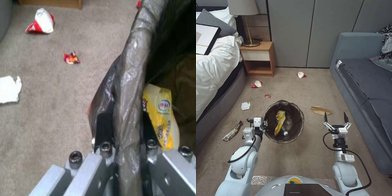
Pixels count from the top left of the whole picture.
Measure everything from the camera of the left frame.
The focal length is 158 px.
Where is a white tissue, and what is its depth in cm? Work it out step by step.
Location: (6, 90)
Edge pixels: (4, 76), (8, 103)
Apparent span = sqrt((8 - 4)**2 + (103 - 76)**2) = 27 px
True span ~ 9.3 cm
Distance from the camera = focal length * true span / apparent span = 158 * 9.3 / 27 = 54.4 cm
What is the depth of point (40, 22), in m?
0.796
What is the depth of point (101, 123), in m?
0.124
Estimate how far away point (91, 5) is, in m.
1.026
